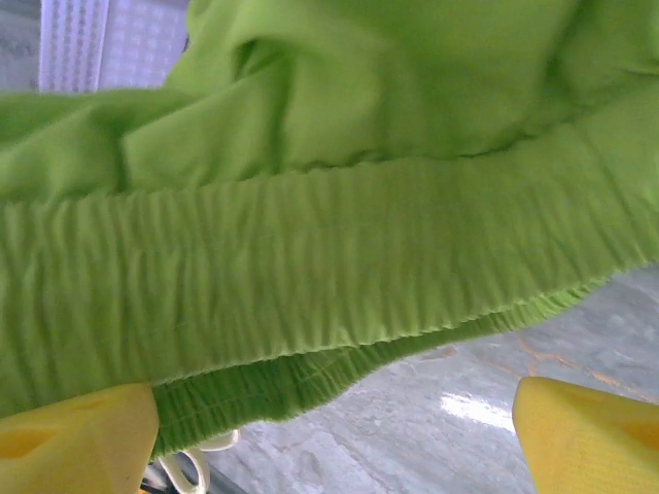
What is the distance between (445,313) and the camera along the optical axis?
0.098 metres

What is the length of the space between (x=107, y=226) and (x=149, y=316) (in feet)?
0.073

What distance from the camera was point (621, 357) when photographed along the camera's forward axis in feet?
0.560

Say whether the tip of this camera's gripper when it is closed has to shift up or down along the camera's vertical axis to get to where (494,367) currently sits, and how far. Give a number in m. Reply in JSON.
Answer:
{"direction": "down", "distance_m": 0.029}

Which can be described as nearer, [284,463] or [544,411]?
[544,411]

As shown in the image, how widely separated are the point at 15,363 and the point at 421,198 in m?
0.096

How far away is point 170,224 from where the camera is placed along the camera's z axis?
3.61 inches

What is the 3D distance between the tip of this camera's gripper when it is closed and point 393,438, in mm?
202

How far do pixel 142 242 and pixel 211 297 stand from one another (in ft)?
0.066

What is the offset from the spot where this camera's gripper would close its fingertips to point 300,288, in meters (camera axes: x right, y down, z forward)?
(-0.008, -0.026, 0.000)

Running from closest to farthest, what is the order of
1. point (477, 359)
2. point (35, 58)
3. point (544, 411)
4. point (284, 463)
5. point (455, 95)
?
point (544, 411) → point (455, 95) → point (477, 359) → point (284, 463) → point (35, 58)

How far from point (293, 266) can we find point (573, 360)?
0.159 meters

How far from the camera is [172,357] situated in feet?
0.294

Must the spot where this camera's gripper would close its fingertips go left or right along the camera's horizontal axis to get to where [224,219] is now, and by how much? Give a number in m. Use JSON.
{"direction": "left", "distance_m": 0.026}

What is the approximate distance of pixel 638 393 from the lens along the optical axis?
0.551 feet

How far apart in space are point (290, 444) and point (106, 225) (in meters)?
0.323

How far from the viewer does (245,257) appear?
92 mm

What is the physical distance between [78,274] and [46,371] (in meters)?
0.021

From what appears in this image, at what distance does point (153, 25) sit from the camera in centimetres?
38.5

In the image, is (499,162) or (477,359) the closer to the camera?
(499,162)

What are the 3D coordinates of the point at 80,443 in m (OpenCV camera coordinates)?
(-0.043, 0.033, 0.068)

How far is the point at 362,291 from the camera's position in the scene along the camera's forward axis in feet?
0.312

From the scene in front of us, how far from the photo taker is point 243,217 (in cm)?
9.3

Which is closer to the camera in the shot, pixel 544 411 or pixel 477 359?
pixel 544 411

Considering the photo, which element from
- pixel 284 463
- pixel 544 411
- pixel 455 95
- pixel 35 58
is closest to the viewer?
pixel 544 411

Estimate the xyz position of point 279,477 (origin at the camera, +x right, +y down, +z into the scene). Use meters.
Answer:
(-0.048, 0.217, 0.376)

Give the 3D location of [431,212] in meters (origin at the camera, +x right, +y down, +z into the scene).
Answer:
(0.025, -0.009, 0.100)
